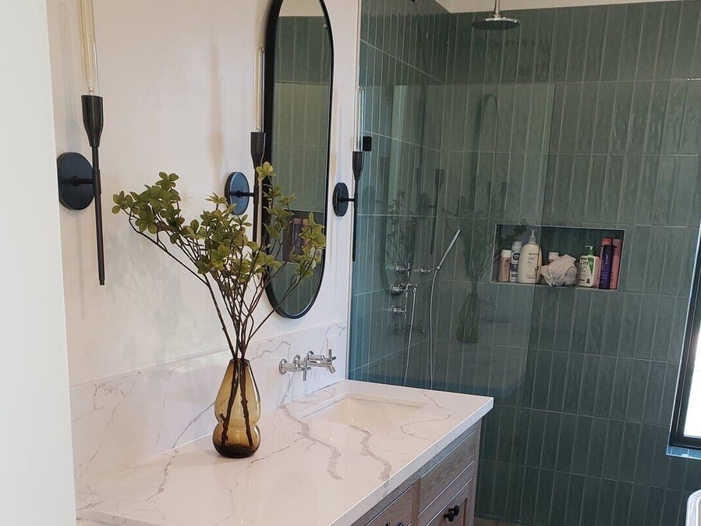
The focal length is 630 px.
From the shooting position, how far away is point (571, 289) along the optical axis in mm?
2995

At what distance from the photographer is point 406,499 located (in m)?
1.54

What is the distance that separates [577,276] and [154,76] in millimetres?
2270

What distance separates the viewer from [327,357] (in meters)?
2.12

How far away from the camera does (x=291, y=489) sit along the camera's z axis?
51.1 inches

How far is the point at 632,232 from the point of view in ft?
9.46

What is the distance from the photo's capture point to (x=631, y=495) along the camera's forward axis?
2.95 m

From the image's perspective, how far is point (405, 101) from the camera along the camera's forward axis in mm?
2593

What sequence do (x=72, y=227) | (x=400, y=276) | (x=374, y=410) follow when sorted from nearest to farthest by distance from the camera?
(x=72, y=227) → (x=374, y=410) → (x=400, y=276)

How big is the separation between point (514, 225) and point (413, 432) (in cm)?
128

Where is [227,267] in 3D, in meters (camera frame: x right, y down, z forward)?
(-0.27, 0.01, 1.40)

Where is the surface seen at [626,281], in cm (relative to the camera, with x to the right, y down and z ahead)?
(129, 9, 292)

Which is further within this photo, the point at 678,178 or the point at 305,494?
the point at 678,178

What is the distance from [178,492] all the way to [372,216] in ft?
4.72

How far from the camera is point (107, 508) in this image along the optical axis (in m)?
1.19

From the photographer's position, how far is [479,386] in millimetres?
2760

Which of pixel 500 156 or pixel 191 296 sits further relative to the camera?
pixel 500 156

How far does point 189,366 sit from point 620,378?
7.18 ft

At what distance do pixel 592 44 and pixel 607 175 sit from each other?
0.60 m

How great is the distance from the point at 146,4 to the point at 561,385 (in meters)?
2.50

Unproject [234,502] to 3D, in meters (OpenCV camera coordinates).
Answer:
(-0.23, 0.47, 1.23)

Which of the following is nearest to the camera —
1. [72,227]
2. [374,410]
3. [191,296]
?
[72,227]

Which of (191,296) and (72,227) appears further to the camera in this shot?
(191,296)
